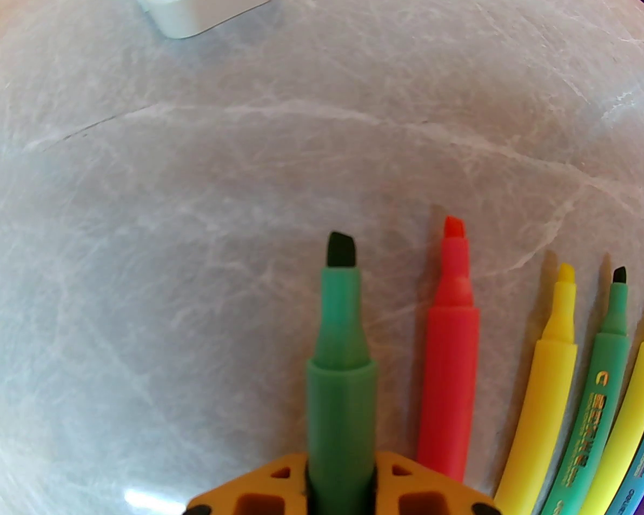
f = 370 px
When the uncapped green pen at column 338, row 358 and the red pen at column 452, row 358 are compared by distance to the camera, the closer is the uncapped green pen.
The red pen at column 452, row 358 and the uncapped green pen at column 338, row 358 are 39 mm apart.
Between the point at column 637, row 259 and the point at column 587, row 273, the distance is 38 mm.
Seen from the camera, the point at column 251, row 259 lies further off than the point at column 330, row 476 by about 37 mm.
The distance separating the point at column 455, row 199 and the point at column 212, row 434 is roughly 103 mm.
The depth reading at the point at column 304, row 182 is 106 mm.
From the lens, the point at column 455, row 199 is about 107 mm away.
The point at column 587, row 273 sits 106 mm from the camera.
